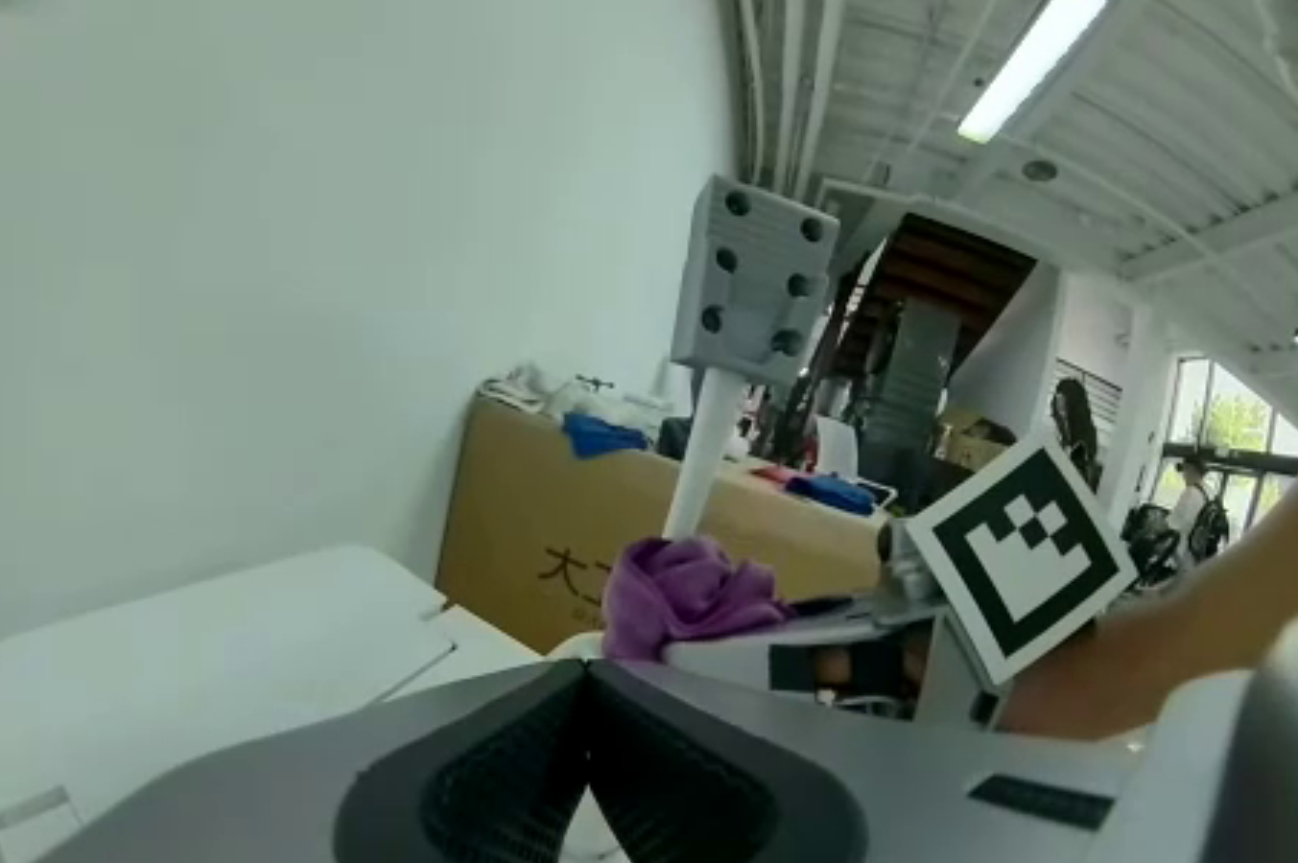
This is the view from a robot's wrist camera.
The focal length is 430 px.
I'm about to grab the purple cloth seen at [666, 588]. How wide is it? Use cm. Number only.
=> 5.0
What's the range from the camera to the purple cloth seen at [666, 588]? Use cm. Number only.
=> 19.8
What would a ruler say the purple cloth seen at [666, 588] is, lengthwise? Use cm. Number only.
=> 8.1
